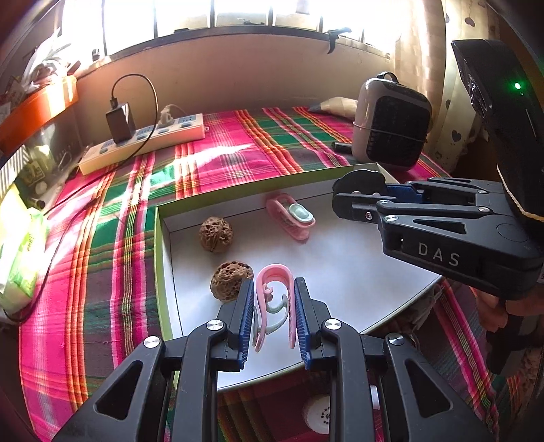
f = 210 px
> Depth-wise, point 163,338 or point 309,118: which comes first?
point 163,338
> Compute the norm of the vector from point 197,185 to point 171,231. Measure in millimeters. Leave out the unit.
72
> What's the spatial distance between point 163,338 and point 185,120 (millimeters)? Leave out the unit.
357
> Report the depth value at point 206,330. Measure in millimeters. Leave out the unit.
74
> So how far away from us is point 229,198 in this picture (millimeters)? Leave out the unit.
181
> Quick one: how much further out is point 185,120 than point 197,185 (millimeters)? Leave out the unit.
88
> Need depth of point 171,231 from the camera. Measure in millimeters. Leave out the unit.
181
